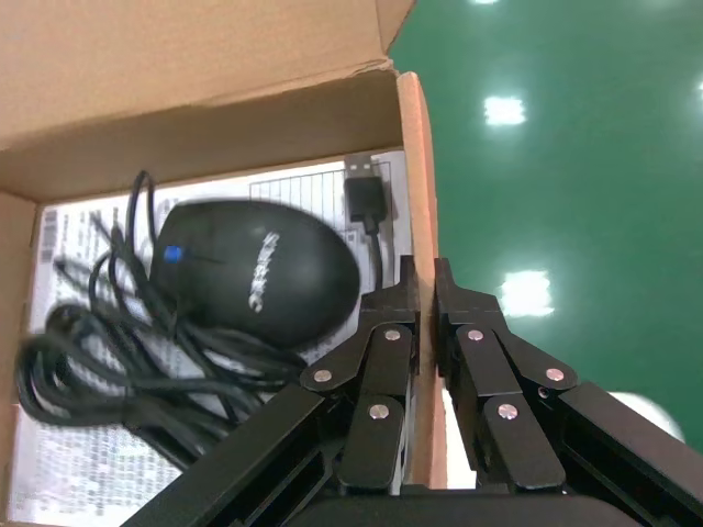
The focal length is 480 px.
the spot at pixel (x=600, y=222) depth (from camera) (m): 1.19
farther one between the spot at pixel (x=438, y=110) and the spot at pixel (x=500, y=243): spot at pixel (x=438, y=110)
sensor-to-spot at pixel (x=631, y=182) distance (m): 1.21
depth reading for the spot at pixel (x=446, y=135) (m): 1.39
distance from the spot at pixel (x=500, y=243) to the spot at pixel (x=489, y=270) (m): 0.08
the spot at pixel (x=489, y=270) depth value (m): 1.20
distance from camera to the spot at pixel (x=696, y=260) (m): 1.09
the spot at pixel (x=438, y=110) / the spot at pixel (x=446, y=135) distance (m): 0.10
